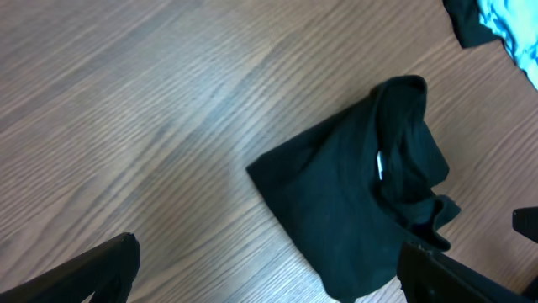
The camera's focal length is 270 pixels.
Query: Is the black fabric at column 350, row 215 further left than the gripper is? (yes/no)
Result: No
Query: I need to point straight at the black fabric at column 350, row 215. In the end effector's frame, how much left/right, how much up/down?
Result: 7.6 cm to the right and 9.4 cm down
